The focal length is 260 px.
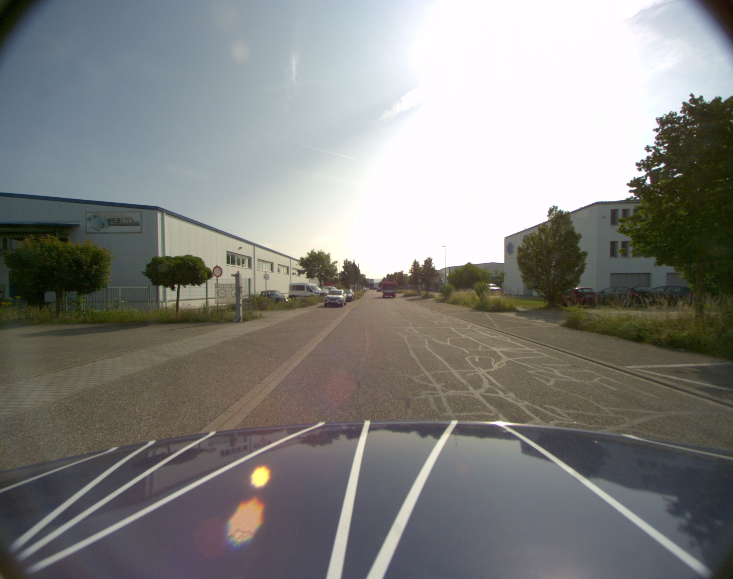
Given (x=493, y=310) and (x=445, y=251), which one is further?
(x=445, y=251)

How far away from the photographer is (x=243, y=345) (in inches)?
298

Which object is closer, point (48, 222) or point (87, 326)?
point (87, 326)

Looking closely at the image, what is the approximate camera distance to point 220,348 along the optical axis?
285 inches

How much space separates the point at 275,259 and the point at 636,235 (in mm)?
41319

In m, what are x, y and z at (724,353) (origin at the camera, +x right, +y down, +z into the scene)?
(7.63, 1.30, 5.51)

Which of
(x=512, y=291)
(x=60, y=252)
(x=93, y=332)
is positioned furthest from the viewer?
(x=512, y=291)

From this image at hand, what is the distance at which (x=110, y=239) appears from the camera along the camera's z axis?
1903 cm

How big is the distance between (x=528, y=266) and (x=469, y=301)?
5439 millimetres

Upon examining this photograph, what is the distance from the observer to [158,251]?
19.1 metres

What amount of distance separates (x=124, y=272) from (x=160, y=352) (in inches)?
705

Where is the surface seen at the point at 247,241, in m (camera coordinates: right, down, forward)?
(-15.13, -6.39, 32.33)

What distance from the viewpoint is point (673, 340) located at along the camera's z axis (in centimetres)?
636

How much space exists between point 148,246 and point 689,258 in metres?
27.2

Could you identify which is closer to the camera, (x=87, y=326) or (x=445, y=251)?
(x=87, y=326)

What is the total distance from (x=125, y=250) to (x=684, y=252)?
28.9m

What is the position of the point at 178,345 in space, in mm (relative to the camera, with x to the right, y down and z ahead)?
(-5603, 1565, 7618)

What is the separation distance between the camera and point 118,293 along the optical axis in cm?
1614

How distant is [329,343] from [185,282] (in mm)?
8130

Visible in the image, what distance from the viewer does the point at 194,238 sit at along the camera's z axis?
75.1ft

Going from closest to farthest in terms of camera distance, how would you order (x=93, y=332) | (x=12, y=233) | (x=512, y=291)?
1. (x=93, y=332)
2. (x=12, y=233)
3. (x=512, y=291)

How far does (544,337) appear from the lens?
8780 mm

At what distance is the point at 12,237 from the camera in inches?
764
